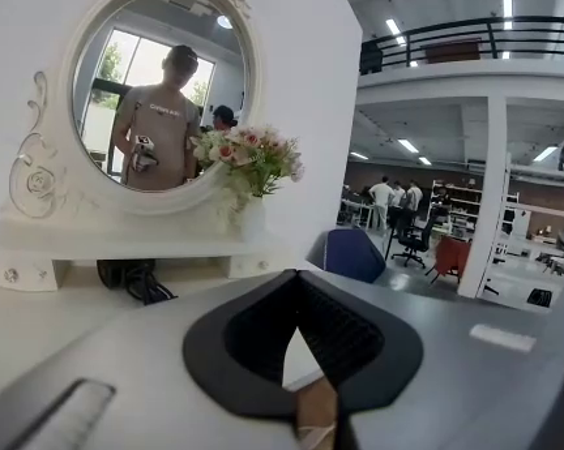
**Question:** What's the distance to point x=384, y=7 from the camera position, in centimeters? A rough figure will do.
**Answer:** 226cm

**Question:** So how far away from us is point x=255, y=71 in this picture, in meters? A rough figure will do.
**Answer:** 0.45m

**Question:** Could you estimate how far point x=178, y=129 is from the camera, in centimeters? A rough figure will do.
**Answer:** 43cm

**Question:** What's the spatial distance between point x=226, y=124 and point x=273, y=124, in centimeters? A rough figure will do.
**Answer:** 16cm

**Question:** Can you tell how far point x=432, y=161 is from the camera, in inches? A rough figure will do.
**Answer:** 181in

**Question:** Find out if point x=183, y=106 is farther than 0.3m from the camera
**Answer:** yes

